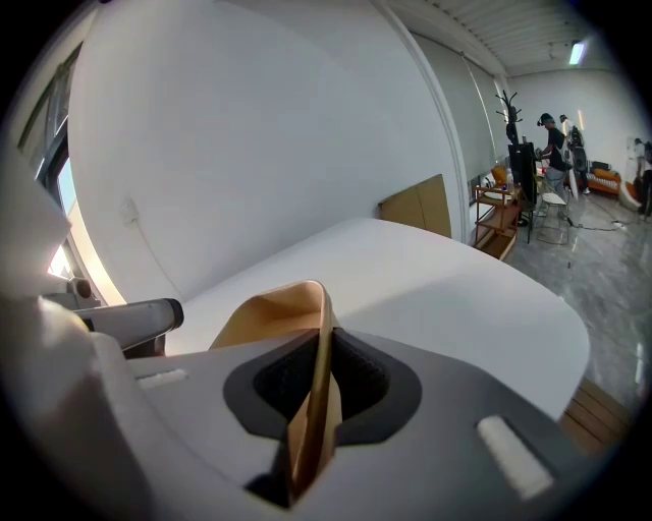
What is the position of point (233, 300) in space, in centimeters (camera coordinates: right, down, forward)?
(-22.9, 10.8, 33.6)

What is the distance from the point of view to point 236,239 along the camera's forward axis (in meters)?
0.578

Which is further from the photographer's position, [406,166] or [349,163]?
[406,166]

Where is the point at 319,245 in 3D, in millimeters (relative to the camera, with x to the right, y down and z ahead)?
(-23, -31, 432)

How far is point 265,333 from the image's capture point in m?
0.152

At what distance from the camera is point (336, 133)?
575 millimetres

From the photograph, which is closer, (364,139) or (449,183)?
(364,139)

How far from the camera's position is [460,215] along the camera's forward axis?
1.031 metres

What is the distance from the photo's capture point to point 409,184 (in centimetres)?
77.0

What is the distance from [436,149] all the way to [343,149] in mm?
716

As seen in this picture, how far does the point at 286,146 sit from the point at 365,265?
1.932ft

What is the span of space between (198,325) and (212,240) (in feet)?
1.234

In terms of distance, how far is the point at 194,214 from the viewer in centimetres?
49.2

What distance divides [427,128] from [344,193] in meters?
0.775

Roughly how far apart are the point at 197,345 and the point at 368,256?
0.370 meters

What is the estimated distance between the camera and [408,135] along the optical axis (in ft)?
2.242

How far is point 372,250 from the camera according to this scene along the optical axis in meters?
0.277

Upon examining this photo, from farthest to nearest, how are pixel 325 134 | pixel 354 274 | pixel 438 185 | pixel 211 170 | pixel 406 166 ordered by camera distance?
pixel 438 185
pixel 406 166
pixel 325 134
pixel 211 170
pixel 354 274

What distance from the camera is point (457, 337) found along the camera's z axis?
0.300 feet

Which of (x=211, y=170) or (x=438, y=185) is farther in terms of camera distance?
(x=438, y=185)

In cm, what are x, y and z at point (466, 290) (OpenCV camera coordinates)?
(13.8, 3.4, 12.1)

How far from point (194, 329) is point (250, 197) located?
490 mm

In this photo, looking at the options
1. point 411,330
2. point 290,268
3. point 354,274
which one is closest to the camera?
point 411,330
